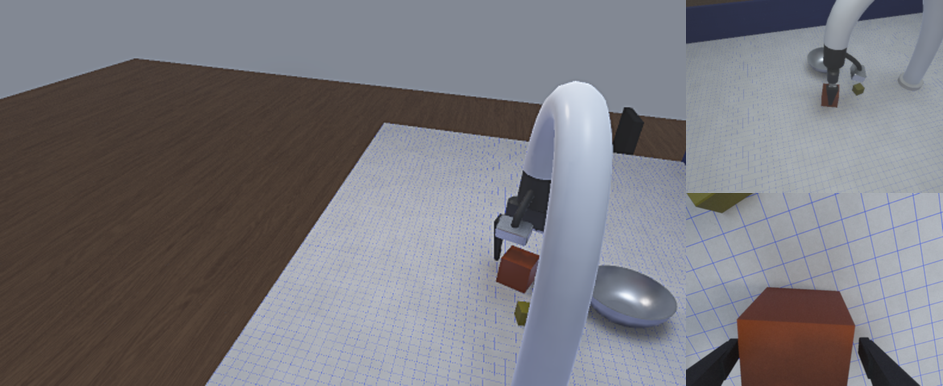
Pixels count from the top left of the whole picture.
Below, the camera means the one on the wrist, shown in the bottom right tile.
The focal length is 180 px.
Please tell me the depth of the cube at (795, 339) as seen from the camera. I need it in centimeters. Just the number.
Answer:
9.0
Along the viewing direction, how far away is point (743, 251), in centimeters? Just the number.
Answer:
13.5
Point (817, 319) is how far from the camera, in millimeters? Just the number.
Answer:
92
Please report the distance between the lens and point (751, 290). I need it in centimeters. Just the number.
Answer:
14.4
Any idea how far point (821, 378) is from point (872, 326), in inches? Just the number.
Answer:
2.9
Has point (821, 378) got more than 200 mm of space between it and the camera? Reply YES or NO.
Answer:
NO.
